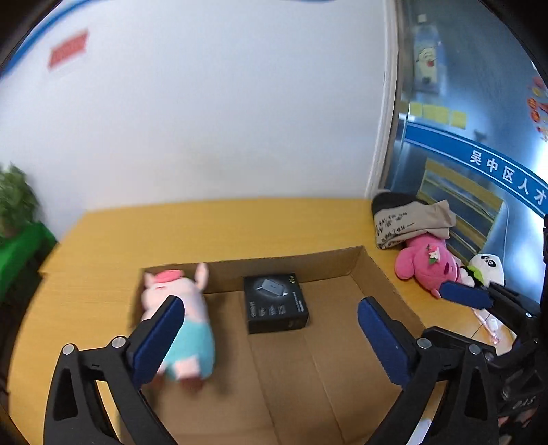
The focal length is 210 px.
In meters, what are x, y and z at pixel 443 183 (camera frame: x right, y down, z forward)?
(0.717, -0.221, 0.636)

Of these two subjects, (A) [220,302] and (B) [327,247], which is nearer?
(A) [220,302]

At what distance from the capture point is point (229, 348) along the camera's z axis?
29.7 cm

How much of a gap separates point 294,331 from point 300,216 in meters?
0.460

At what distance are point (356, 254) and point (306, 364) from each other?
0.844 ft

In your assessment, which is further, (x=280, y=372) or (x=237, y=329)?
(x=237, y=329)

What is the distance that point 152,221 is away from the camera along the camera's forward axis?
2.032 feet

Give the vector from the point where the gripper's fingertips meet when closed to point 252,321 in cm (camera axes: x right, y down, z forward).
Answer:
(-2.8, 9.6, 17.4)

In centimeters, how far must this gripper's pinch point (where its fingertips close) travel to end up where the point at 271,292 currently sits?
23.1

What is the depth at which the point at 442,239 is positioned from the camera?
0.472 m

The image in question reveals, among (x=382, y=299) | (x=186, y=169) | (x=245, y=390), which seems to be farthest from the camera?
(x=186, y=169)

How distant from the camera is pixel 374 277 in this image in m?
0.388

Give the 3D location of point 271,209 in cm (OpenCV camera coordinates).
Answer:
(0.2, -9.8, 75.9)

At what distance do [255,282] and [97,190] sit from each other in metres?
0.760

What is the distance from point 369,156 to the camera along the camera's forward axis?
2.821ft

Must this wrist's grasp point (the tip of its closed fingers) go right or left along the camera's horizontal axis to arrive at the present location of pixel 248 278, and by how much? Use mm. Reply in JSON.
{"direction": "left", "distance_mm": 40}

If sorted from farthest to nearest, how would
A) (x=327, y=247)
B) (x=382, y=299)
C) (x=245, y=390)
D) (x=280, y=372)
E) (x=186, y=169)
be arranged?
(x=186, y=169), (x=327, y=247), (x=382, y=299), (x=280, y=372), (x=245, y=390)

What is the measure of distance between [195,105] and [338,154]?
59.8 centimetres

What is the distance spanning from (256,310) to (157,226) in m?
0.462

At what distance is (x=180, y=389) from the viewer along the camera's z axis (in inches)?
8.77

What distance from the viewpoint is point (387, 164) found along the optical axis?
87.7 cm

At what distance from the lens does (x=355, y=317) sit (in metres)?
0.367

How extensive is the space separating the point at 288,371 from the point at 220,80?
2.655ft

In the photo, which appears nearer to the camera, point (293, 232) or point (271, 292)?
point (271, 292)

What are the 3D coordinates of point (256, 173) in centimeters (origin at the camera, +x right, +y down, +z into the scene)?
(-5.6, -24.1, 78.0)

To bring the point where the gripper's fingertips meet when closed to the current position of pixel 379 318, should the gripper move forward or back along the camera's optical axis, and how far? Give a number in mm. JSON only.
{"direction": "back", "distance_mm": 44}

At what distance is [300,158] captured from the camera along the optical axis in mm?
789
